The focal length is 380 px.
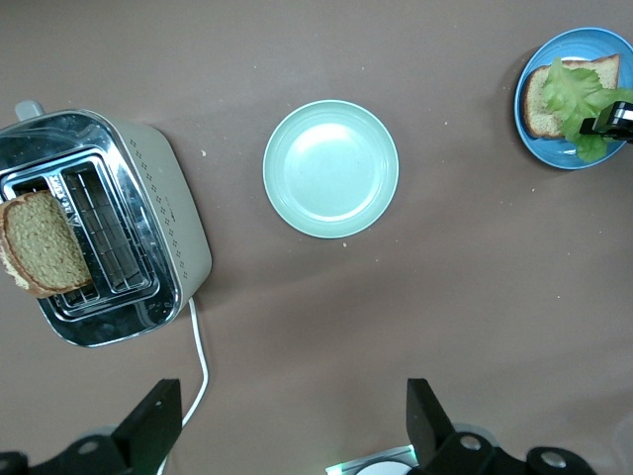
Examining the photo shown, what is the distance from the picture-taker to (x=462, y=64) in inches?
22.20

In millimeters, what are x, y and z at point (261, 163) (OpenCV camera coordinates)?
(-88, -117, 576)

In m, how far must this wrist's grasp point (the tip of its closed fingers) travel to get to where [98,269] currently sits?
0.338

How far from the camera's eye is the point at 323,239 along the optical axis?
1.981 ft

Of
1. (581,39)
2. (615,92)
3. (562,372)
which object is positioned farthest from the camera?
(562,372)

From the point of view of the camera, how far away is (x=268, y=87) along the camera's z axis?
555mm

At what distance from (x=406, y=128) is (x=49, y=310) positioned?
517 mm

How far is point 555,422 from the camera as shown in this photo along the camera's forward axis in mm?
692

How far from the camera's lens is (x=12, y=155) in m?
0.380

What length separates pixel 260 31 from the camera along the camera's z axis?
540 mm

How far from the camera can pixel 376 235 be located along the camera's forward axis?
0.607m

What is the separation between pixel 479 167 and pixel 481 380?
36.8cm

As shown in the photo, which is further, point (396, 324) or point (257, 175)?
point (396, 324)

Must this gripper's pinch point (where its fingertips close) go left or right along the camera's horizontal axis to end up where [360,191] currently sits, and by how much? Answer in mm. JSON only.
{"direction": "right", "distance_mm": 72}

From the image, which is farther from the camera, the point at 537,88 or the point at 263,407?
the point at 263,407

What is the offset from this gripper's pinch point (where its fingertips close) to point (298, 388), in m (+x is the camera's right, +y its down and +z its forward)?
(-0.027, 0.188, 0.488)

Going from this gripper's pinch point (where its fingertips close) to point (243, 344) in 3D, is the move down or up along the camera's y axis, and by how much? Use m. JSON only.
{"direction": "down", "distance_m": 0.108}

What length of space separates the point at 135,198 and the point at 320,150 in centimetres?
27.5

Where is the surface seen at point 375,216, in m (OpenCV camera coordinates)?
(0.084, -0.039, 0.581)

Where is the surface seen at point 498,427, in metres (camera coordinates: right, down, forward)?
(0.324, 0.336, 0.688)

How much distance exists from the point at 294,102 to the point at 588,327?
2.043 ft

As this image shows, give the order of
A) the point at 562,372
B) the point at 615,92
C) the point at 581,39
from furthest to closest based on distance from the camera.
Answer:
the point at 562,372 → the point at 581,39 → the point at 615,92

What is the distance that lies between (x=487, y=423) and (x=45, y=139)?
0.781m

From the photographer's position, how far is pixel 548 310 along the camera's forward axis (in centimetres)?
64.8

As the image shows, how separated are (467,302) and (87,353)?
0.631 meters

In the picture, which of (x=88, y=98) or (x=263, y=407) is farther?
(x=263, y=407)

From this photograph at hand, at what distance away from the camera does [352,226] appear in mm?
586
